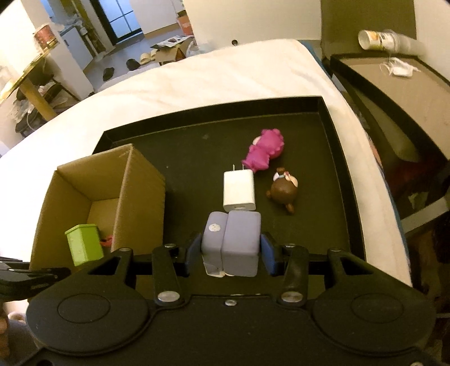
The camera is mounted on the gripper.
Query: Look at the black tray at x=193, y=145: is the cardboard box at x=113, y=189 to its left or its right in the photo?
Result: left
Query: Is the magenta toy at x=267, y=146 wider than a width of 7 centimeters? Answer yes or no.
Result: no
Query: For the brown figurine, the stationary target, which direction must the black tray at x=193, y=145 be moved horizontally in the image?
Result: right
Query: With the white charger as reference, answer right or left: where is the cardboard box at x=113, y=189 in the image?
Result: left
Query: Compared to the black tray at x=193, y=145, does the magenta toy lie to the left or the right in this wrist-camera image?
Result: right
